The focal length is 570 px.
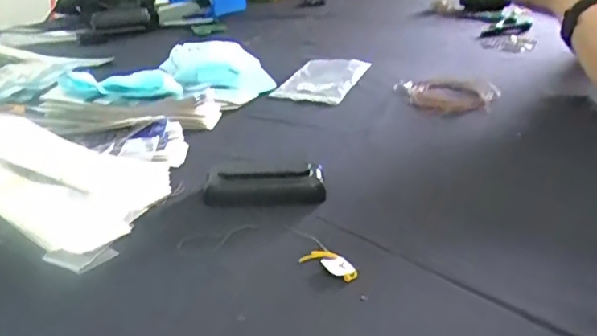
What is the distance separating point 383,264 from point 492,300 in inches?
3.22

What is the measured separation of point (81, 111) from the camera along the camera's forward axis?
0.68 metres

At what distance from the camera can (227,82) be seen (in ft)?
2.65

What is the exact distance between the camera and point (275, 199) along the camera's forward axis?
0.50 m

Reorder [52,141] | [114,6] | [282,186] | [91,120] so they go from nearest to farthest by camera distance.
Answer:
[282,186] < [52,141] < [91,120] < [114,6]

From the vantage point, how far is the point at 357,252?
43.7 centimetres

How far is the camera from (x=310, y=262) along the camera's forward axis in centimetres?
42.6

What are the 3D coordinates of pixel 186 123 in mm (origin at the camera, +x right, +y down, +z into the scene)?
(-132, -53, 670)

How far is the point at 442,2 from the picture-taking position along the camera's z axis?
133.3cm

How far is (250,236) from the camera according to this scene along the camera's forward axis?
0.47m

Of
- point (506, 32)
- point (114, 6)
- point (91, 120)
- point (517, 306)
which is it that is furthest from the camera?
point (114, 6)

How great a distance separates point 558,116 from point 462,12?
27.09 inches

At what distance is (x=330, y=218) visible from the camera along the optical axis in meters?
0.48

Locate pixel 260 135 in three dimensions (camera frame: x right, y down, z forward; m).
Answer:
(-0.045, -0.039, 0.675)

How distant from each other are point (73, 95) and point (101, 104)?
0.150ft

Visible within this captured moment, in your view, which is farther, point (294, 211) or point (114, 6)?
point (114, 6)

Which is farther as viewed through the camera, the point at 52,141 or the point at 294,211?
the point at 52,141

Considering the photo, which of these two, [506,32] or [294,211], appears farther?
[506,32]

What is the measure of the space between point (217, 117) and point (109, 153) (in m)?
0.17

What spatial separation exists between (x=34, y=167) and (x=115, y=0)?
0.74m

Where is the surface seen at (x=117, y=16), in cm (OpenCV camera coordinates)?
(-36.8, -30.8, 115.6)

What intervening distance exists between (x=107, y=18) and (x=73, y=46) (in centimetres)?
9.2

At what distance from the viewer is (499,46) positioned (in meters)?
0.99
